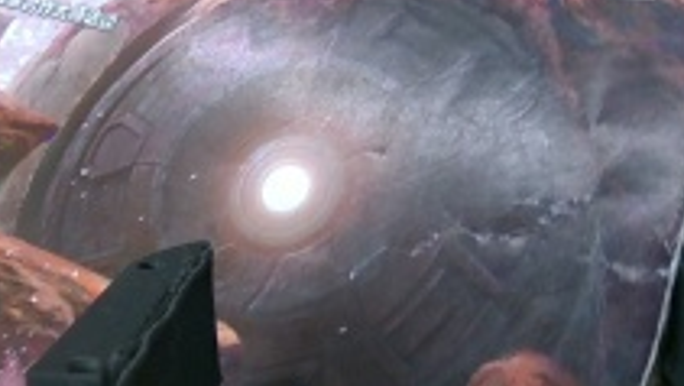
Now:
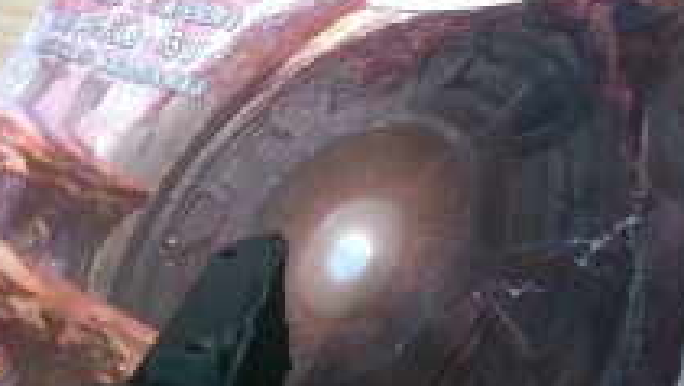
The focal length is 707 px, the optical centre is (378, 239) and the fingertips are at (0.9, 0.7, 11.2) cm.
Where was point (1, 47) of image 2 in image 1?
out of view
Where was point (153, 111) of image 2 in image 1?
[60, 45]
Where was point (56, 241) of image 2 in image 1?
out of view
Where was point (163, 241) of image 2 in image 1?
[75, 173]
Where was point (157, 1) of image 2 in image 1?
out of view
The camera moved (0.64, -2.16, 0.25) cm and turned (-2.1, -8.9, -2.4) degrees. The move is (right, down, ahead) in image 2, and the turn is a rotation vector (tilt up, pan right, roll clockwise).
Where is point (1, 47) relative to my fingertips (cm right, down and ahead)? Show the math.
Match in image 1: out of view, so can't triangulate
Estimated depth: about 19.6 cm
Right of the camera = (x - centre x) * depth / focal length = (1 - 378) * 19.6 / 707 = -10.5 cm
Down from the camera = (y - centre y) * depth / focal length = (47 - 239) * 19.6 / 707 = -5.3 cm
From the fingertips = (right, down, depth) - fingertips = (-10.5, -5.3, 19.6) - (0.9, 0.7, 11.2) = (-11.4, -6.0, 8.4) cm
Between the fingers? no
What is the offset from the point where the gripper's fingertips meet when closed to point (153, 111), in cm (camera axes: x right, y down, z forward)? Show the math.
Match in image 1: (60, 45)
Lens distortion: small
Without the rotation = (60, 45) rotated by (2.1, 8.9, 2.4) degrees = (190, 18)
Shift in y = 18 - 111 = -93 px
Pixels from centre = 18 - 239 = -221 px
Depth = (focal length * move down - pixels from centre * move ahead) / shift = (707 * (-2.16) - (-221) * 0.25) / (-93) = (-1527.12 - (-55.25)) / (-93) = -1471.87 / (-93) = 15.8 cm
Right of the camera = (x - centre x) * depth / focal length = (153 - 378) * 15.8 / 707 = -5.0 cm
Down from the camera = (y - centre y) * depth / focal length = (111 - 239) * 15.8 / 707 = -2.9 cm
From the fingertips = (right, down, depth) - fingertips = (-5.0, -2.9, 15.8) - (0.9, 0.7, 11.2) = (-5.9, -3.6, 4.6) cm
Between the fingers? no
